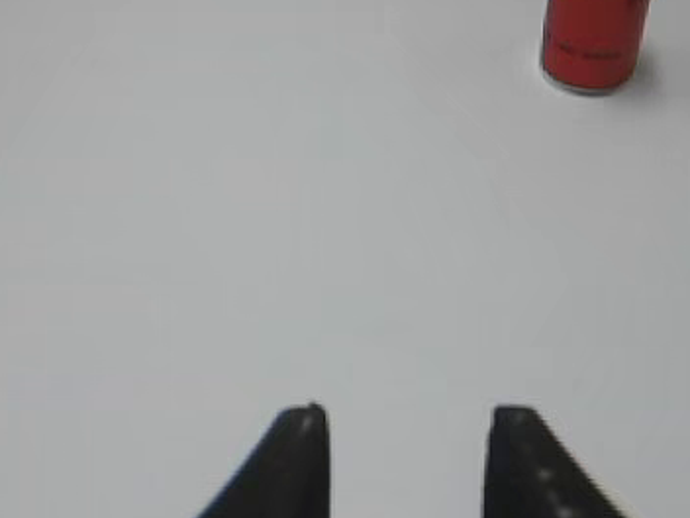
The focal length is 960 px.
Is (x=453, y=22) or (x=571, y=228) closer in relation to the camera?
(x=571, y=228)

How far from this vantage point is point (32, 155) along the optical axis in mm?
509

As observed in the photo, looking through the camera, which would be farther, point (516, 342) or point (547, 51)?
point (547, 51)

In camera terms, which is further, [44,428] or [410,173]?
[410,173]

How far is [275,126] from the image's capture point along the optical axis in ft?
1.684

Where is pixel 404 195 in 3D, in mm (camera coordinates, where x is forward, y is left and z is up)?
(472, -29, 31)

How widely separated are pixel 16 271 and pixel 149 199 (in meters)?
0.071

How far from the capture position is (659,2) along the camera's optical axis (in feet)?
1.888

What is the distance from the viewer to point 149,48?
22.35 inches

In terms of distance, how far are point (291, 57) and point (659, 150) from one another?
21.2 centimetres

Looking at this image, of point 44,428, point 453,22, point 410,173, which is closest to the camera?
point 44,428

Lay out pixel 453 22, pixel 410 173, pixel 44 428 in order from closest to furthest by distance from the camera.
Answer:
1. pixel 44 428
2. pixel 410 173
3. pixel 453 22

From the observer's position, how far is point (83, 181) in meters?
0.494

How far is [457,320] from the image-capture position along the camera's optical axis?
1.370 ft

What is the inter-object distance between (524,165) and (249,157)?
141 mm

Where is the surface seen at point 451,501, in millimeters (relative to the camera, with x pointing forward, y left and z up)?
(364, -40, -91)

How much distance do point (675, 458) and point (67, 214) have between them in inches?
11.82

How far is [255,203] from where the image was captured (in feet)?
1.562

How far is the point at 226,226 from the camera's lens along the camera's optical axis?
46.6 cm

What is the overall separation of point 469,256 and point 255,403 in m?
0.120

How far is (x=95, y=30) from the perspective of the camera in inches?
22.95

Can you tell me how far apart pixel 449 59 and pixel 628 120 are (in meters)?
0.107

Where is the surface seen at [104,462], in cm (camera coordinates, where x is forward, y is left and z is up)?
(38.8, 9.4, -7.9)
